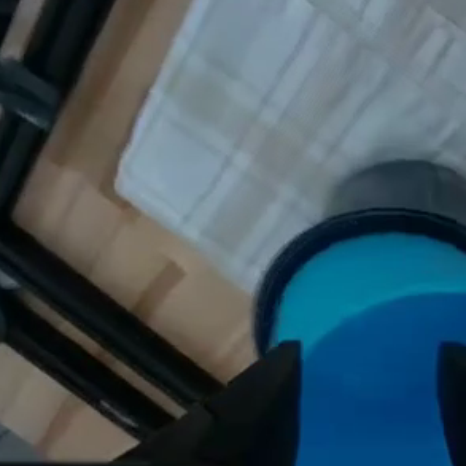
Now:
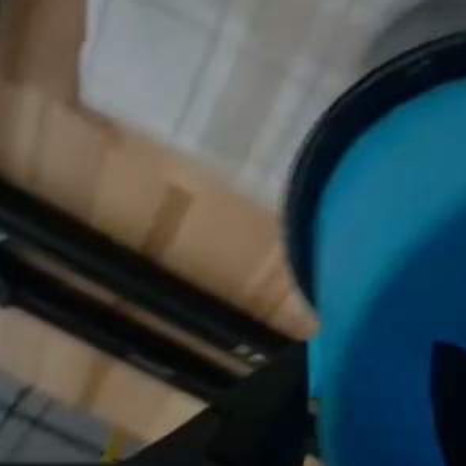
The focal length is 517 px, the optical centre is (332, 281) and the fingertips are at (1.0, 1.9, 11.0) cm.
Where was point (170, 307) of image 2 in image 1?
[146, 362]
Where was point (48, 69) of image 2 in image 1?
[89, 159]
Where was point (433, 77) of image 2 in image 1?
[378, 226]
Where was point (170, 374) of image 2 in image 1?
[132, 424]
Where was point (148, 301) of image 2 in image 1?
[128, 355]
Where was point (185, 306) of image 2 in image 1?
[159, 363]
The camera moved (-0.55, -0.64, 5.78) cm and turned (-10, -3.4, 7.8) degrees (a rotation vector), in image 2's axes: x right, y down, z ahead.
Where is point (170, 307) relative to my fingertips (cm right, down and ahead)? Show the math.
Same point in image 1: (146, 362)
Lens distortion: small
Corrected for the turn = (146, 362) rotated by (10, 3.4, -7.8) degrees = (189, 292)
Disparity in x = 189 - 170 = 19 px
Pixels from centre = 189 - 332 = -143 px
Depth = (focal length * move right - pixels from centre * move ahead) / disparity = (517 * (-0.55) - (-143) * 5.78) / 19 = (-284.35 - (-826.54)) / 19 = 542.19 / 19 = 28.5 cm
Right of the camera = (x - centre x) * depth / focal length = (170 - 332) * 28.5 / 517 = -8.9 cm
Down from the camera = (y - centre y) * depth / focal length = (307 - 281) * 28.5 / 517 = 1.4 cm
Offset = (right, down, depth) - fingertips = (-8.9, 1.4, 28.5) - (1.0, 1.9, 11.0) = (-9.9, -0.5, 17.5) cm
Between the fingers? no
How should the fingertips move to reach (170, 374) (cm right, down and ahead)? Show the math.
Same point in image 1: (132, 424)
Lens distortion: small
Corrected for the turn = (132, 424) rotated by (10, 3.4, -7.8) degrees = (187, 351)
Disparity in y = 351 - 374 = -23 px
Pixels from centre = 351 - 281 = 70 px
Depth = (focal length * move down - pixels from centre * move ahead) / disparity = (517 * (-0.64) - 70 * 5.78) / (-23) = (-330.88 - 404.6) / (-23) = -735.48 / (-23) = 32.0 cm
Right of the camera = (x - centre x) * depth / focal length = (170 - 332) * 32.0 / 517 = -10.0 cm
Down from the camera = (y - centre y) * depth / focal length = (374 - 281) * 32.0 / 517 = 5.8 cm
Offset = (right, down, depth) - fingertips = (-10.0, 5.8, 32.0) - (1.0, 1.9, 11.0) = (-11.0, 3.9, 21.0) cm
Between the fingers? no
